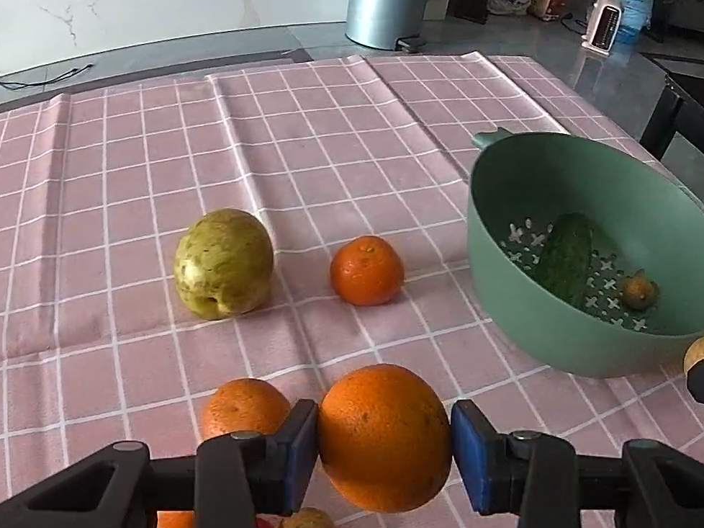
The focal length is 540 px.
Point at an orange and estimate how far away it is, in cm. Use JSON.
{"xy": [381, 426], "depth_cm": 13.3}
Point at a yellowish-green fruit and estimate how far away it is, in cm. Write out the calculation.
Position in the image: (222, 267)
Endpoints: (212, 211), (234, 315)
Size in pixels = √((234 − 212)² + (315 − 211)²) = 106 px
Real size ≈ 6.2 cm
Distance = focal length × real size / size in pixels = 540 × 6.2 / 106 = 31.6 cm
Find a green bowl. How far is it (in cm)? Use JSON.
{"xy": [530, 179], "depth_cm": 40.5}
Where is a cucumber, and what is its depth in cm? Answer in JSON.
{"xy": [561, 270], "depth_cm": 34.6}
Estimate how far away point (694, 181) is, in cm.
138.7
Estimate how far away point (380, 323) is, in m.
0.346
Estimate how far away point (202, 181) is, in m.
0.415
